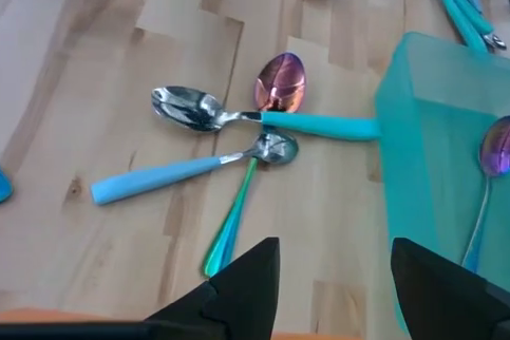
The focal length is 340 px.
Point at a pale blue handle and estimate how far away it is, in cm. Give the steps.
Location: (124, 185)
Endpoints: (92, 195), (217, 157)
Span in pixels = sqrt((217 - 92)**2 + (195 - 157)**2) = 131 px
Actual span ~ 8.6 cm
Depth = focal length * actual span / span in pixels = 340 * 8.6 / 131 = 22.3 cm
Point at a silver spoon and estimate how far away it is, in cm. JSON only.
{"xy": [274, 148], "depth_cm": 27.9}
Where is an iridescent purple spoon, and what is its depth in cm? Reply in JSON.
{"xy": [504, 139], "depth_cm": 33.1}
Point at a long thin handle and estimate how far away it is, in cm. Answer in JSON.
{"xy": [220, 253], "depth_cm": 23.7}
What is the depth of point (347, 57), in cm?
35.3
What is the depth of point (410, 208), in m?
0.26
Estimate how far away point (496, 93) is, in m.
0.36
